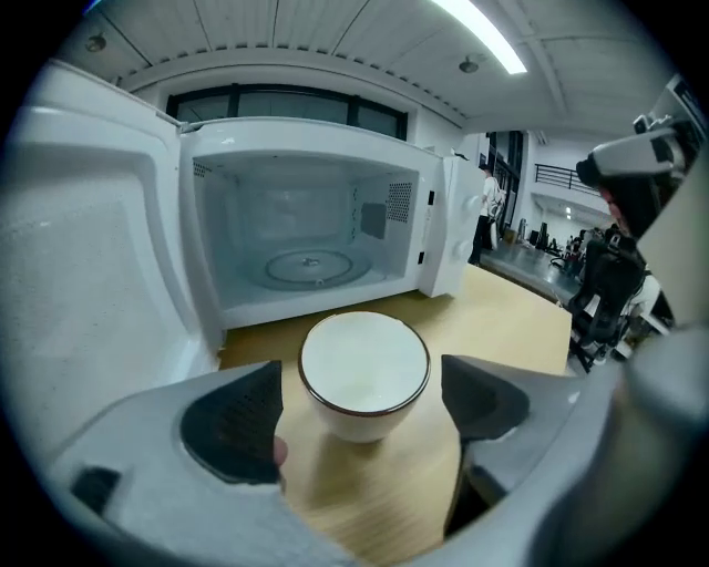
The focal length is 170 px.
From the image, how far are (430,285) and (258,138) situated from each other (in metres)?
0.324

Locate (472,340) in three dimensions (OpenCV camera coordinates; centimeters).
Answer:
(17.7, 8.8, 21.8)

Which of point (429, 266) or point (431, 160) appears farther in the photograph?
point (429, 266)

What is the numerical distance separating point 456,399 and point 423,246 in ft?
0.821

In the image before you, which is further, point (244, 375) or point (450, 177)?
point (450, 177)

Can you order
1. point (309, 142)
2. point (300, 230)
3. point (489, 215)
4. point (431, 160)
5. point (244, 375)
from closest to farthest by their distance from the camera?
1. point (244, 375)
2. point (309, 142)
3. point (431, 160)
4. point (300, 230)
5. point (489, 215)

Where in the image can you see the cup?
(362, 372)

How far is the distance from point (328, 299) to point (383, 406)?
0.181 meters

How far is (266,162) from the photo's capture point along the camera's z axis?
0.169m

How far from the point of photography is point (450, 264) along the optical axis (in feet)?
0.912

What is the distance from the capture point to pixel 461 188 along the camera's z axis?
0.219 m

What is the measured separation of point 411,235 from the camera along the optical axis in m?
0.255

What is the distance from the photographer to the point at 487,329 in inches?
9.44

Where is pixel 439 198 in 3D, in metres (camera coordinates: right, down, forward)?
(0.132, -0.134, 0.234)

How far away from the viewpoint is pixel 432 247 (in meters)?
0.267

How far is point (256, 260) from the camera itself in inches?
12.76

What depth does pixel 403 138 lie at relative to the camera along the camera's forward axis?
2.122m

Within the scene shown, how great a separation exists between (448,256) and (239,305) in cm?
32.6
